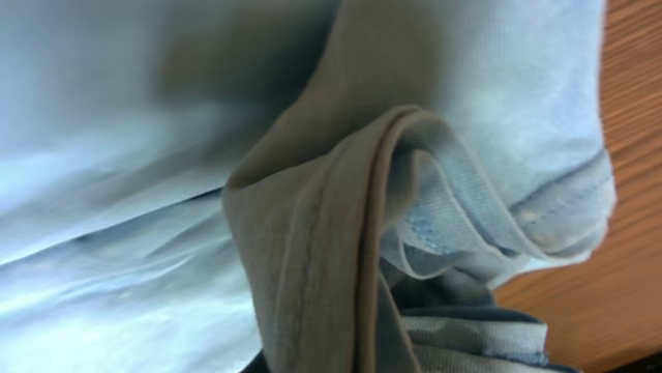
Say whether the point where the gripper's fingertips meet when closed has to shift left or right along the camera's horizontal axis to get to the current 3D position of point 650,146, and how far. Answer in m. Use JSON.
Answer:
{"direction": "right", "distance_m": 0.149}

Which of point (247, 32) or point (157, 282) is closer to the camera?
point (247, 32)

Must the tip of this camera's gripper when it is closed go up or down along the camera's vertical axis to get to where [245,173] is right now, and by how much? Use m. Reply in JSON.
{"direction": "up", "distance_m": 0.039}

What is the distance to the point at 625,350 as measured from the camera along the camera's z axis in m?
0.239

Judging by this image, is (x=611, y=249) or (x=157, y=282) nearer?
(x=157, y=282)

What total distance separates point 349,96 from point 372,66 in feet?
0.038

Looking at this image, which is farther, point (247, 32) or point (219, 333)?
point (219, 333)

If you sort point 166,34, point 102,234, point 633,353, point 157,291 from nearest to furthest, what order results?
point 166,34 → point 102,234 → point 157,291 → point 633,353

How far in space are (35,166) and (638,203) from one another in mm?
264

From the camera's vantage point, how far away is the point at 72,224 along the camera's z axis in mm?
120

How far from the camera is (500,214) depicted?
11.7 centimetres

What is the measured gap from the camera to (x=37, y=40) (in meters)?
0.097

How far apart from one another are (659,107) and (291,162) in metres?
0.161

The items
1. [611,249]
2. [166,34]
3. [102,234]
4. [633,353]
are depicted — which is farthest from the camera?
[633,353]

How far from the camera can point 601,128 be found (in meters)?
0.144

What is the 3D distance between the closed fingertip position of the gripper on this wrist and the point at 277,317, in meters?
0.029

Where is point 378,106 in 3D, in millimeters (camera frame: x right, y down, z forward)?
(15, -24, 104)

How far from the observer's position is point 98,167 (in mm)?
115

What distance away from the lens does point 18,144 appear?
0.107m

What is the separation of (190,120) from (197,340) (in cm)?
11.4

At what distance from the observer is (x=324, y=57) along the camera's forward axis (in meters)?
0.107

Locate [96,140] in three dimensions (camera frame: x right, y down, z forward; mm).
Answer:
(-78, -15, 112)

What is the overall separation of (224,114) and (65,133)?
0.051m

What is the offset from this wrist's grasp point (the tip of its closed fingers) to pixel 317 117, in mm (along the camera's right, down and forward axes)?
(-3, -56, 12)

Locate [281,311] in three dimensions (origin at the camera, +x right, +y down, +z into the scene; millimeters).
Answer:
(-9, 26, 68)

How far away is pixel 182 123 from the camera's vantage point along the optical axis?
0.116 m
